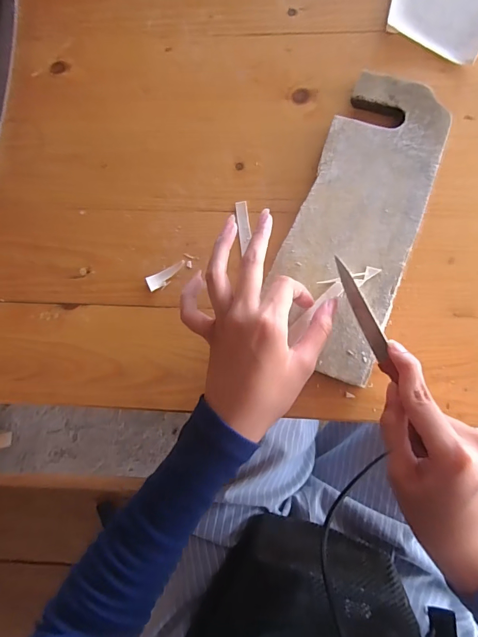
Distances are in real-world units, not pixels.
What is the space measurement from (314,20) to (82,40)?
9.08 inches

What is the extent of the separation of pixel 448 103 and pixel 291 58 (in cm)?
15.0

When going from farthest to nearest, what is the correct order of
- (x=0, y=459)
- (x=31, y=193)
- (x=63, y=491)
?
(x=0, y=459) → (x=63, y=491) → (x=31, y=193)

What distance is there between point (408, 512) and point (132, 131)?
38.8cm

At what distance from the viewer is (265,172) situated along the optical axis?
34.7cm

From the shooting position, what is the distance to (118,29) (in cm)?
37.8

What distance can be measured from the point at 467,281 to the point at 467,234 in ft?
0.134

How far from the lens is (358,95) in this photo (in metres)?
0.339

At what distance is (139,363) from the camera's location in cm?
32.9

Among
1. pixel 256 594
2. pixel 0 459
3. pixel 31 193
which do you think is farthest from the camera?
pixel 0 459

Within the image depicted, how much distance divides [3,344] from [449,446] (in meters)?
0.355

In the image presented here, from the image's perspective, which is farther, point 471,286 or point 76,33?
point 76,33

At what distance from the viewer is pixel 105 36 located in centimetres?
37.8

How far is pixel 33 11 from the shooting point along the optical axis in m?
0.384

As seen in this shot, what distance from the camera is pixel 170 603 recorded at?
36.3cm

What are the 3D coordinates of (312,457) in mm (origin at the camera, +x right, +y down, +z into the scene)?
(87, 165, 452)

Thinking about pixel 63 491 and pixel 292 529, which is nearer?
pixel 292 529

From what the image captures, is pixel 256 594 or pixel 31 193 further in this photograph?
pixel 31 193

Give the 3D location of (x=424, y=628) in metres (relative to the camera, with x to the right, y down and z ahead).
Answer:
(0.172, 0.289, 0.352)

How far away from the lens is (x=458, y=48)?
34.5 centimetres

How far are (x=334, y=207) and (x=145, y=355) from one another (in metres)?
0.207

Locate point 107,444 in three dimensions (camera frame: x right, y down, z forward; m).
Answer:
(-0.366, 0.352, 1.055)

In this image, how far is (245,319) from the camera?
0.258 meters
